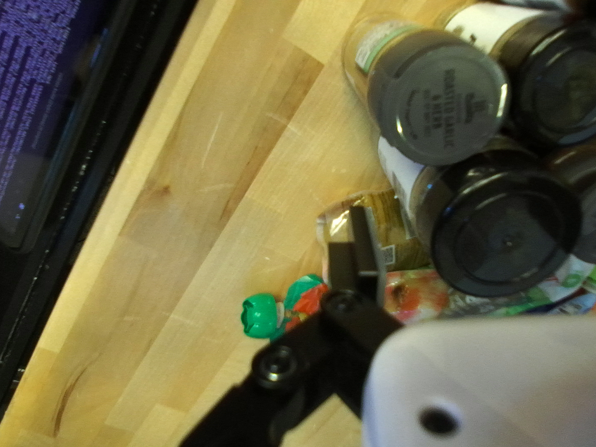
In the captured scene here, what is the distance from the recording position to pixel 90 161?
262mm

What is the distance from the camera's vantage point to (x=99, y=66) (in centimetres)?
21.9

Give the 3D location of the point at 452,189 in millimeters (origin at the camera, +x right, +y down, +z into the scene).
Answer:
(53, -12, 147)

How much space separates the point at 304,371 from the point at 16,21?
0.24m

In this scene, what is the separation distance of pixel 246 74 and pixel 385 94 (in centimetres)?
12.4

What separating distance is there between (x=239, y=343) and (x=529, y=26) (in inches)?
11.04

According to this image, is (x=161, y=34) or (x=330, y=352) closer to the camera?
(x=330, y=352)

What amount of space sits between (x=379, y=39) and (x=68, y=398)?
361mm

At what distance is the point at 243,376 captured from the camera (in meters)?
0.36

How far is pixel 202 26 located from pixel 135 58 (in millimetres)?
40

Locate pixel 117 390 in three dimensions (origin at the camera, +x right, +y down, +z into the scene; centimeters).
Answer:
(-14.5, 13.4, 35.9)

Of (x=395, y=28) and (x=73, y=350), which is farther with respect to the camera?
(x=73, y=350)

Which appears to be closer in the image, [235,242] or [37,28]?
[37,28]

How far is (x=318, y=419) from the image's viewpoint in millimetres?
391

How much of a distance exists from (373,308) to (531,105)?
0.09 m

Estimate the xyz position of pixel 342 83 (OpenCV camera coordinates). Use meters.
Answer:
(0.025, -0.080, 0.245)

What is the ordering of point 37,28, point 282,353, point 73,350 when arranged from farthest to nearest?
point 73,350 > point 37,28 > point 282,353

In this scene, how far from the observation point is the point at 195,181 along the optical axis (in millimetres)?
272

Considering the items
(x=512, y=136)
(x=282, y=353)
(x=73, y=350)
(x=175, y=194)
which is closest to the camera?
(x=282, y=353)

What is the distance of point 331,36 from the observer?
232 millimetres

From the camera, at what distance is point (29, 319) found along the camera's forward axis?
0.32 meters

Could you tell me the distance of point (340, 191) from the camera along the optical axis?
0.28m

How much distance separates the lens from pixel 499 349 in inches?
3.24
